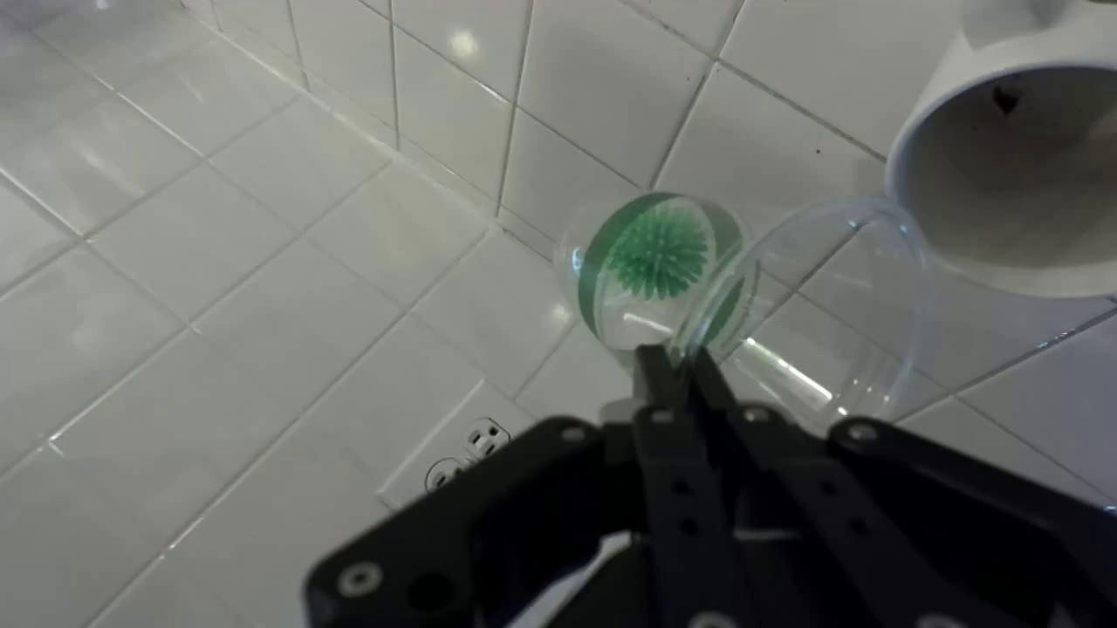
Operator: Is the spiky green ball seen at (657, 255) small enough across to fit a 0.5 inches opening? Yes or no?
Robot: no
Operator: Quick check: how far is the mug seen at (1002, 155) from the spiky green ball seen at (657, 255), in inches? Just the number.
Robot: 6
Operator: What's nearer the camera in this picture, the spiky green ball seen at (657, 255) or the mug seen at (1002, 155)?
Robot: spiky green ball
